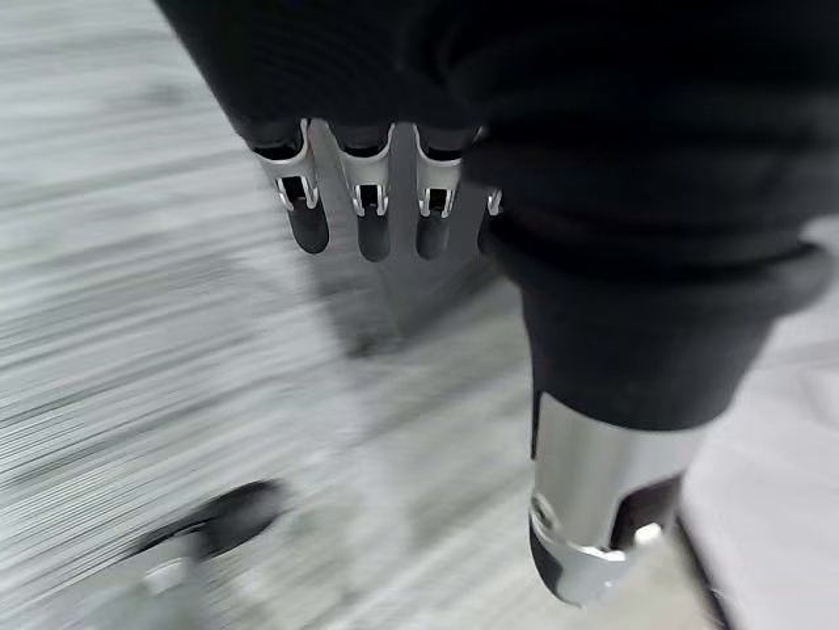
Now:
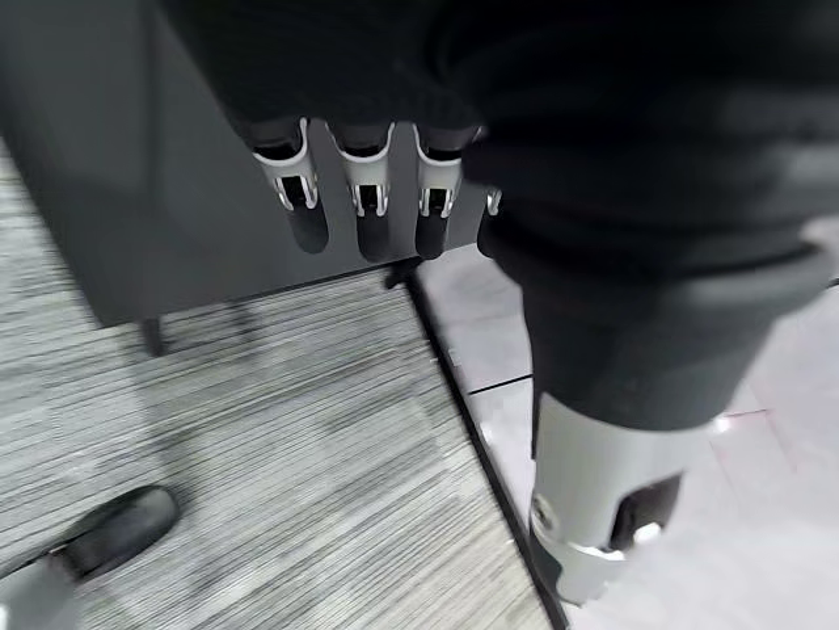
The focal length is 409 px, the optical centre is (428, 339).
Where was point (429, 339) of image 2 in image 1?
hidden
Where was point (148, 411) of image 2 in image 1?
[366, 408]
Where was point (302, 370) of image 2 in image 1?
[472, 366]
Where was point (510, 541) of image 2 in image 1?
hidden
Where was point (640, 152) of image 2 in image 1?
on the gripper
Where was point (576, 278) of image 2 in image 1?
on the gripper
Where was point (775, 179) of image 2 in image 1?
on the gripper
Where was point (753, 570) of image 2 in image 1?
out of view
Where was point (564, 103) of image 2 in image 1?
on the gripper
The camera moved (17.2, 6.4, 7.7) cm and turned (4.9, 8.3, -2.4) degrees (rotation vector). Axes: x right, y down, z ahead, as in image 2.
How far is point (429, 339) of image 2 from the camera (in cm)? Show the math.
Same point in image 1: hidden, so can't triangulate
Estimated depth ≈ 79.5 cm
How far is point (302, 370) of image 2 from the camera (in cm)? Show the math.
Same point in image 1: (472, 366)
Lens distortion: small
Corrected for the turn = (472, 366) rotated by (-4.9, -8.3, 2.4) degrees = (411, 402)
Shift in x = 411 - 302 = 109 px
Pixels from centre = 411 - 428 = -17 px
Depth = (focal length × move right - pixels from centre × move ahead) / shift = (409 × 17.2 - (-17) × 7.7) / 109 = (7034.8 - (-130.9)) / 109 = 7165.7 / 109 = 65.7 cm
